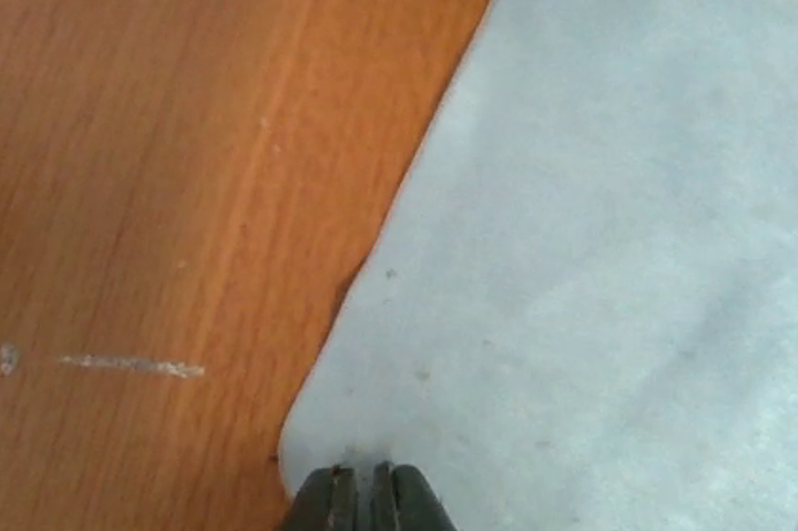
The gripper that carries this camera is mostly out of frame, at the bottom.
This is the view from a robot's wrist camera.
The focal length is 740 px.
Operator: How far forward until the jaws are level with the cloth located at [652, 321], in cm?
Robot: 1.1 centimetres.
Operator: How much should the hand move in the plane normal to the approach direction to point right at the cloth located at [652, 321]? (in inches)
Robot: In the gripper frame, pointing the fingers straight at the cloth located at [652, 321] calls for a shift of 1.5 inches to the right and 0.9 inches up.
